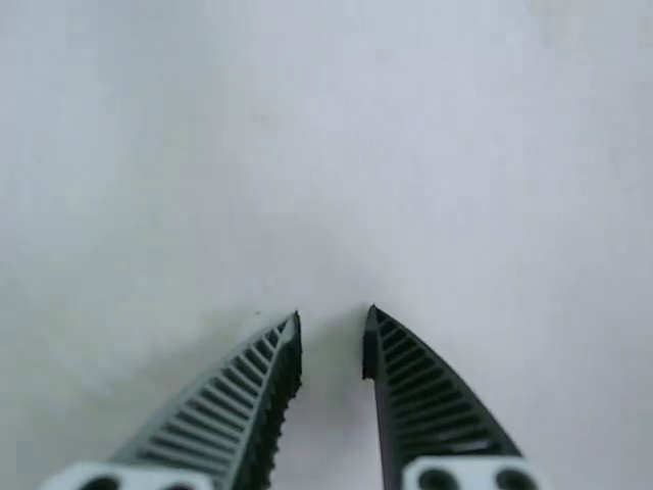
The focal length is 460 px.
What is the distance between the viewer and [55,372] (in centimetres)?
14.5

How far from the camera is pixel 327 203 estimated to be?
144 millimetres

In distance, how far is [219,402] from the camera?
0.09 metres

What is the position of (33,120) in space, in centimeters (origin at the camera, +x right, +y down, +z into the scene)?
(-9.1, -4.2, 14.3)

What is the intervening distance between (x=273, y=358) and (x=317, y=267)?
0.04m

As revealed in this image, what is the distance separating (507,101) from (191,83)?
98 mm

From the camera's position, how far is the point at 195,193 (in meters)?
0.14

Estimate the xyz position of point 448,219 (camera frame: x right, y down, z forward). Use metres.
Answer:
(0.038, -0.011, 0.145)

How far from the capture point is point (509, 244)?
0.14m

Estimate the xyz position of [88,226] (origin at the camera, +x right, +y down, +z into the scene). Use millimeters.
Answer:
(-75, -9, 144)

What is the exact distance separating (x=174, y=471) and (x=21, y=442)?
10.5 centimetres

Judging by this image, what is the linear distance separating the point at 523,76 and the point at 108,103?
0.13m

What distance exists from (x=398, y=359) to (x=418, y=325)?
0.04m

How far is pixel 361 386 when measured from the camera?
0.480 ft

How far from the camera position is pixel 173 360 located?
0.14 metres

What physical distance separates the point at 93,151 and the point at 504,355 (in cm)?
14.3

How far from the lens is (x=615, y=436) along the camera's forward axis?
0.479 ft

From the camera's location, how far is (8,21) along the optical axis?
0.14m
